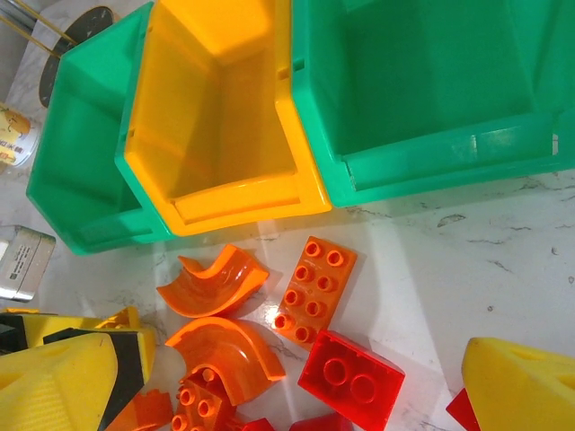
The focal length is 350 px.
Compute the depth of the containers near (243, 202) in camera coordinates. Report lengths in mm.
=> Approximately 224 mm.
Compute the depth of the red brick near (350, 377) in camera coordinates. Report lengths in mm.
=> Approximately 177 mm.
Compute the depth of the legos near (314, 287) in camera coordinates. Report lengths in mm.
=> Approximately 213 mm.
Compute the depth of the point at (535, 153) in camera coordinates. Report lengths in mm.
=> Approximately 157 mm.
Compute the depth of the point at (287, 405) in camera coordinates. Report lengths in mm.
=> Approximately 210 mm.
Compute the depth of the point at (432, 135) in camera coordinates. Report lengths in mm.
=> Approximately 169 mm.
